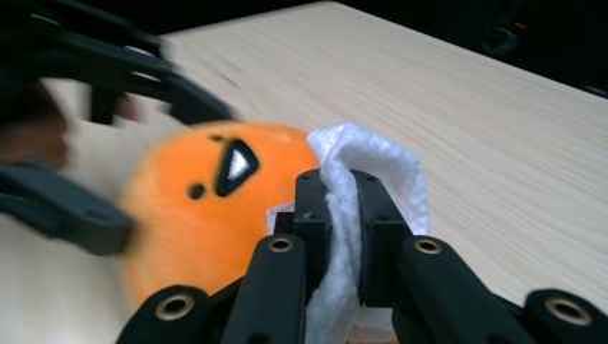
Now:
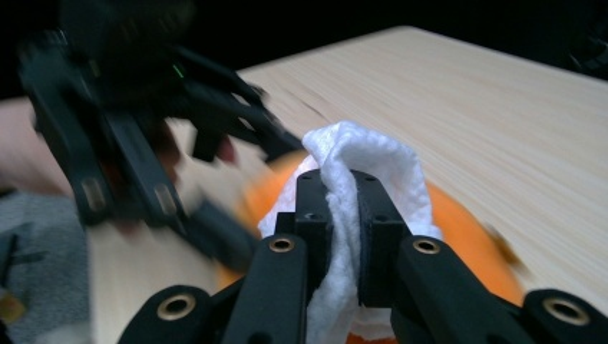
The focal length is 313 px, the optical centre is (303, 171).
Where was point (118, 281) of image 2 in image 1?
out of view
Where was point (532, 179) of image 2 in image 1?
[430, 145]
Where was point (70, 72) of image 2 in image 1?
out of view
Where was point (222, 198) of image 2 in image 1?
[119, 172]
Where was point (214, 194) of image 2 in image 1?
[109, 168]
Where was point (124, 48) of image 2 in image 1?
out of view
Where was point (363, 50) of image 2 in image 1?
[286, 22]
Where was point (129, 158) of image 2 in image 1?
moved
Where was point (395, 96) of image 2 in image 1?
[312, 68]
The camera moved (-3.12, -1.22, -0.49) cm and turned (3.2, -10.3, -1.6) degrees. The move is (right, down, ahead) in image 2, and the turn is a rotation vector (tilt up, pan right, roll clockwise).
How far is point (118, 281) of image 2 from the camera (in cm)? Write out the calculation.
In image 1: out of view, so can't triangulate
Depth by eye ≈ 22.5 cm
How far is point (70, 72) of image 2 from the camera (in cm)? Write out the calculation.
In image 1: out of view, so can't triangulate
Depth by eye ≈ 13.1 cm
